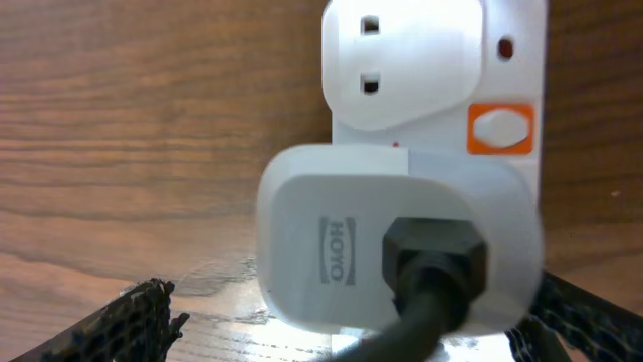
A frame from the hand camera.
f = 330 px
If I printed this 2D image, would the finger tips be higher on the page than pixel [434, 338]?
Yes.
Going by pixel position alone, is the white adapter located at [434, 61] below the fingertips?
No.
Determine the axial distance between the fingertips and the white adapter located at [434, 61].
32 millimetres.
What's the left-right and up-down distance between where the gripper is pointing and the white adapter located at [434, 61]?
Right by 35 millimetres, up by 63 millimetres.
